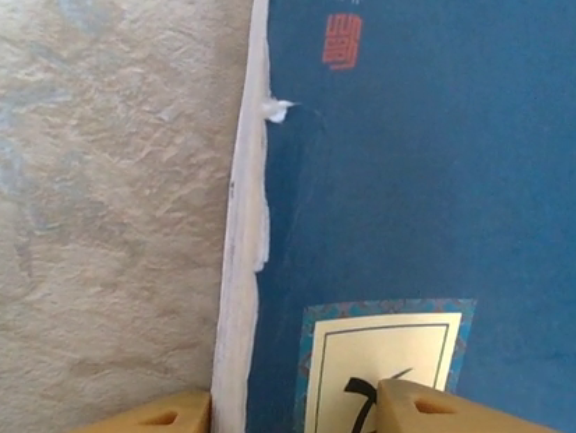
Q1. Please estimate how far the yellow label at 342,408 lies from the spot at pixel 28,422. Roughly is fine. Write numbers in words.
A1. Two inches

Q2. How much distance lies between the spot at pixel 147,32 and the spot at pixel 501,13, point to point? Roughly is fine. Write numbers in words.
A2. Two inches

Q3. What's the camera's distance to the spot at pixel 169,377? Roughly is fine. Write numbers in words.
A3. Three inches

Q4. Distance of the yellow label at 342,408 from the lens? Roughly is fine. Write numbers in words.
A4. Four inches

Q5. Distance of the spot at pixel 173,88 from the lens? Roughly is fine. Write numbers in words.
A5. Three inches

